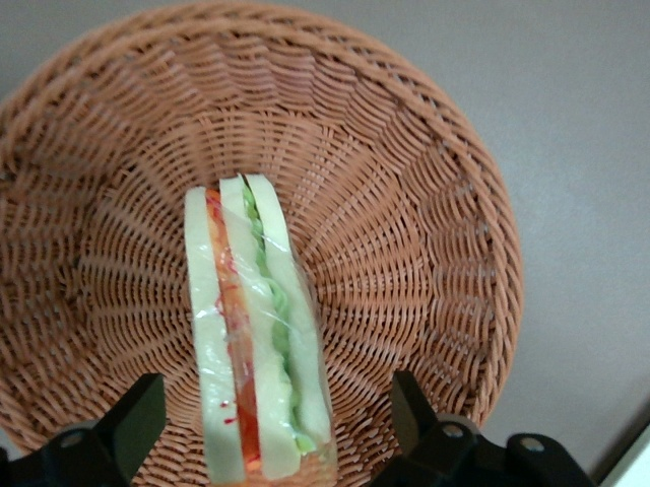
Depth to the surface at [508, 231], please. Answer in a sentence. Along the camera's viewing axis, the surface at [508, 231] is 19.5 centimetres out.
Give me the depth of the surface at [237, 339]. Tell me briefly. The depth at the surface at [237, 339] is 15.9 centimetres.
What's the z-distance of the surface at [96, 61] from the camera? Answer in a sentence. The camera sees the surface at [96, 61] at a depth of 17.6 centimetres.
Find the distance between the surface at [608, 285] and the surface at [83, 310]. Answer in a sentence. The segment joining the surface at [608, 285] and the surface at [83, 310] has a length of 33.8 centimetres.
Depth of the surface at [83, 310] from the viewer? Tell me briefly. The surface at [83, 310] sits 24.7 centimetres from the camera.
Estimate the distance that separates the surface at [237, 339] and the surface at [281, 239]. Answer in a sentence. Measured point to point, the surface at [237, 339] and the surface at [281, 239] are 5.3 centimetres apart.
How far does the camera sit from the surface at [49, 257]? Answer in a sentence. The estimated depth of the surface at [49, 257] from the camera is 22.6 centimetres.
